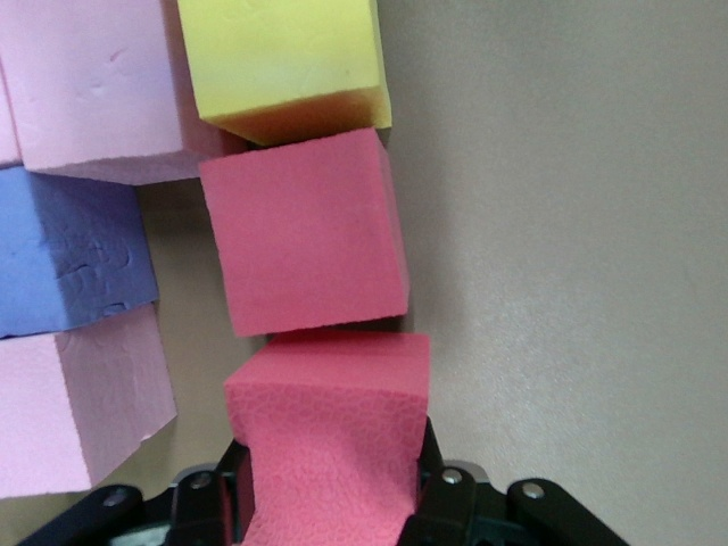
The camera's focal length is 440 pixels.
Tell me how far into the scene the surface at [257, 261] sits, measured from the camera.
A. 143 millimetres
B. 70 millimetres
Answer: A
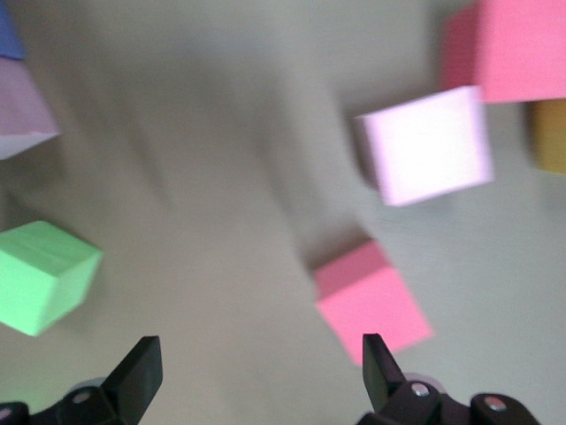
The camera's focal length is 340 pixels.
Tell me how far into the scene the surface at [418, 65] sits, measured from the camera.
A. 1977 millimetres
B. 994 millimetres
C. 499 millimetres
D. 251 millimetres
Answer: D
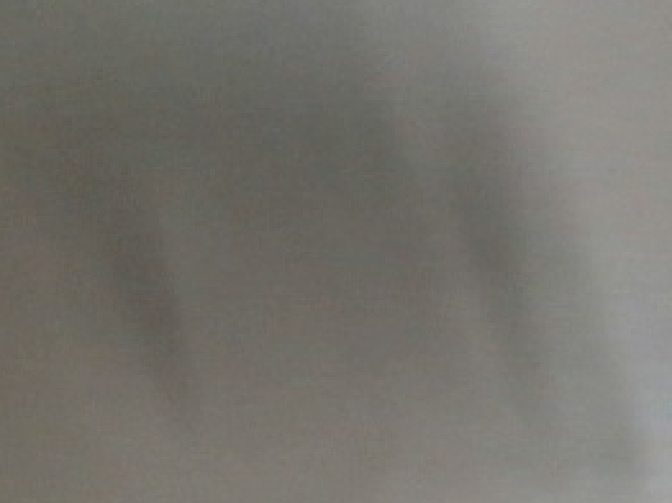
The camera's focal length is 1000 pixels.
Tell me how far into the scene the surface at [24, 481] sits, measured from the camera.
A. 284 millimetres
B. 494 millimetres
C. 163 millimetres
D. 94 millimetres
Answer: A
